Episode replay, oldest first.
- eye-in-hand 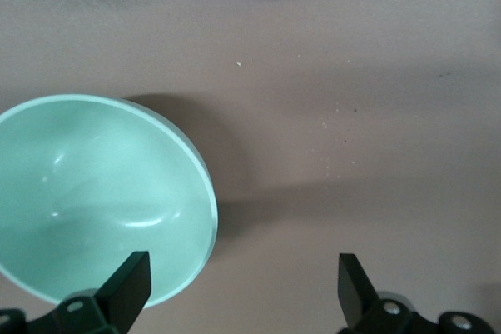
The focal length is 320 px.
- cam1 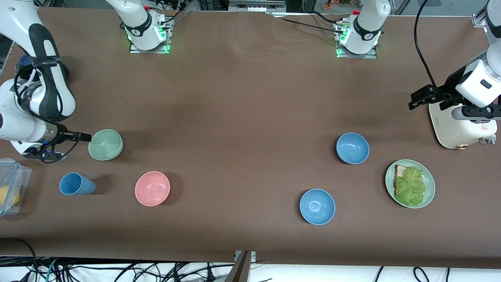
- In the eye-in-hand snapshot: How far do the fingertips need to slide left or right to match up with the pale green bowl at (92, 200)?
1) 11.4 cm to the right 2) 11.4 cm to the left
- 2)
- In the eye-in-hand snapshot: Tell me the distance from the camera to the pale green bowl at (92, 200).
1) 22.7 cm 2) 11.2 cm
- 1)
